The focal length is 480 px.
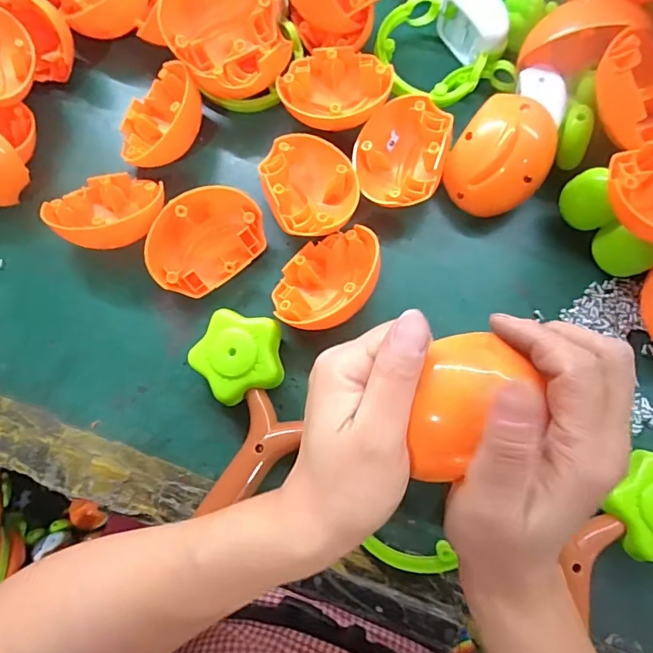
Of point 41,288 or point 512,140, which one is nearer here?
point 512,140

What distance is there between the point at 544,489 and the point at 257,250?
0.908ft

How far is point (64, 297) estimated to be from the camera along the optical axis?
406 mm

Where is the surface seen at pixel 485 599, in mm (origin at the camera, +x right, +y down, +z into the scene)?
(72, 124, 219)

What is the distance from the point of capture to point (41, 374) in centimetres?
38.8

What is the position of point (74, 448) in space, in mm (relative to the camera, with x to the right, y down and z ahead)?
(-193, 93, 370)

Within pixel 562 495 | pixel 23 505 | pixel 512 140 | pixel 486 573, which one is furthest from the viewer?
pixel 23 505

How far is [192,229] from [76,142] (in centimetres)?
15.6

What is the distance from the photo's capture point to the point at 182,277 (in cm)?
37.5

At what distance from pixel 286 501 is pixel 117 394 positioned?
0.228m

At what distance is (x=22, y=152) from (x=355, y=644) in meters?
0.443

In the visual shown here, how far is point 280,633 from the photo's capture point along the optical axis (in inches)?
11.57

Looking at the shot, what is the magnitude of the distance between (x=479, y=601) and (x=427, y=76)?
16.23 inches

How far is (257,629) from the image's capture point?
0.965 feet

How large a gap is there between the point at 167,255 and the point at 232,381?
0.123 metres

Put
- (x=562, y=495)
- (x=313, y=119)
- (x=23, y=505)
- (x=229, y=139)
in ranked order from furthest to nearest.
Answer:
(x=23, y=505) > (x=229, y=139) > (x=313, y=119) > (x=562, y=495)

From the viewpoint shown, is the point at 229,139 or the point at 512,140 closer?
the point at 512,140

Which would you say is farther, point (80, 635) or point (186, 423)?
point (186, 423)

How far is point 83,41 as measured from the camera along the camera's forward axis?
436mm

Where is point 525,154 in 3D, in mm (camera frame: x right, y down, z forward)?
(145, -126, 351)

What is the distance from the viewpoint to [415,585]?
345 mm

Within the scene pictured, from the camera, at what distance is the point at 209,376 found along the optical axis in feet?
1.139

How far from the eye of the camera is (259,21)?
0.388m
